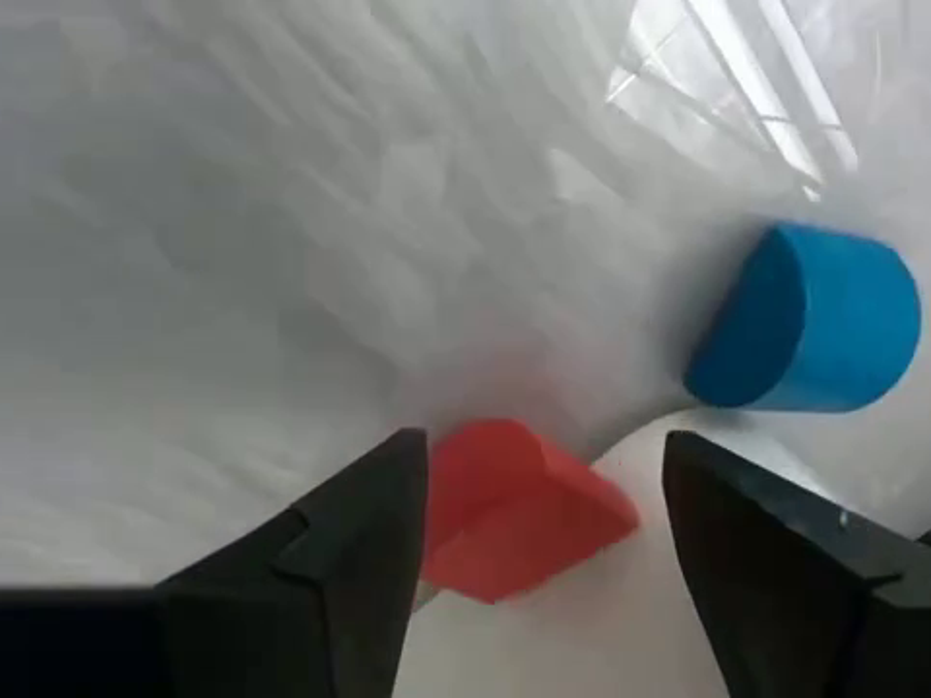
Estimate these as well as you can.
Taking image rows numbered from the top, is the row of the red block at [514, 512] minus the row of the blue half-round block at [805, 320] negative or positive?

positive

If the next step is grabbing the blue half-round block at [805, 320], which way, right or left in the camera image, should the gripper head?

right

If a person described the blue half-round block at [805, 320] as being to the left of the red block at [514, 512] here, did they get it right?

no

